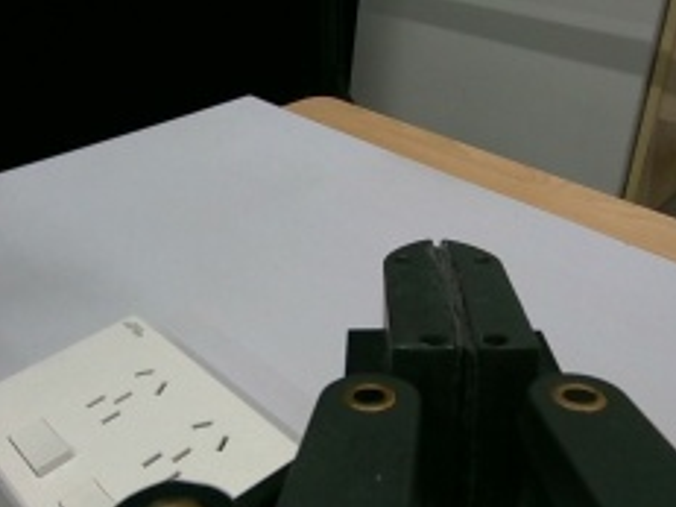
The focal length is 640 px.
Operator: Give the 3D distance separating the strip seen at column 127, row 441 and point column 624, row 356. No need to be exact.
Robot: 9in
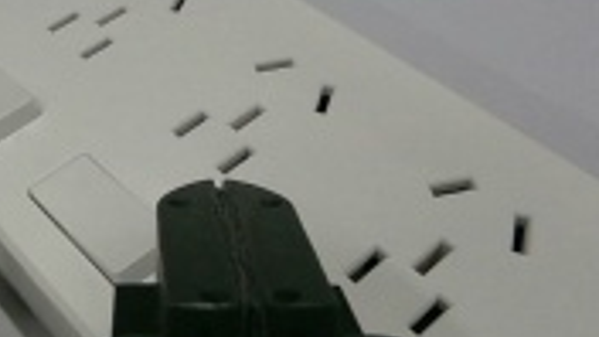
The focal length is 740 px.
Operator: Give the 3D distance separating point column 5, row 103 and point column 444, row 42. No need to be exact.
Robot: 4in
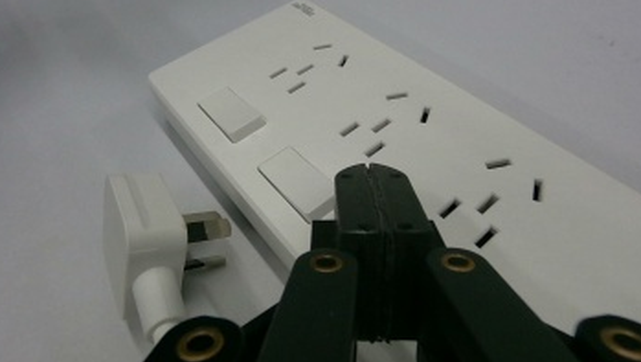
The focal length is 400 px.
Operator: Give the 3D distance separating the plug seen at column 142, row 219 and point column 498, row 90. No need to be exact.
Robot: 6in
